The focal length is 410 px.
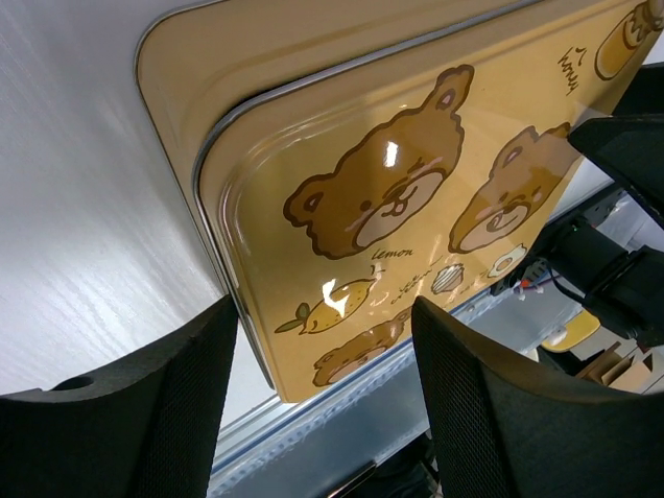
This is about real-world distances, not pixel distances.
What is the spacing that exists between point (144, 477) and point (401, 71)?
105 mm

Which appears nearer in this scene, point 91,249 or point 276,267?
point 276,267

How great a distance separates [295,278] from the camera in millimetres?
133

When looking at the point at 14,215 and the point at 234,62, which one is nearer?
the point at 234,62

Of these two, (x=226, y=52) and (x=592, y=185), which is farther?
(x=592, y=185)

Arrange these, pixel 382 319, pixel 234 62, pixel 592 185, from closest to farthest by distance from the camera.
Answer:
pixel 234 62 < pixel 382 319 < pixel 592 185

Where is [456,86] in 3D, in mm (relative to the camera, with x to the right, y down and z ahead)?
(34, -44, 111)

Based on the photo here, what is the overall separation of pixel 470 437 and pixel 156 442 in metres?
0.06

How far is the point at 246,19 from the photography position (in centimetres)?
12.0

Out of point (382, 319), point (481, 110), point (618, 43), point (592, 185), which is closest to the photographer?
point (481, 110)

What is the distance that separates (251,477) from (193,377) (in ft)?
1.36

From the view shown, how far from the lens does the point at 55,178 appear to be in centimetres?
13.7

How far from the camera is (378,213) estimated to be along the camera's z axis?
133 millimetres

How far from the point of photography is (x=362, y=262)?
0.15m

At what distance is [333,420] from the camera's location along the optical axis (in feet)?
1.53

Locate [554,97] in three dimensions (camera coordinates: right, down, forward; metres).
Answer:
(0.080, -0.054, 0.146)

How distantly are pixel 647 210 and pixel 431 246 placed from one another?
0.10 m

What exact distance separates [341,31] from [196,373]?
96mm

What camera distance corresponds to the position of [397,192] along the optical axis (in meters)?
0.13

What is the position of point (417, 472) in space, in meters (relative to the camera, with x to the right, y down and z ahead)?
(0.238, 0.625, 1.134)

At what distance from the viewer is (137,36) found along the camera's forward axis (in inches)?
4.88

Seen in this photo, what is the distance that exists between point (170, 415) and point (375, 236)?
8.6cm

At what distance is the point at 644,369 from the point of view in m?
2.36
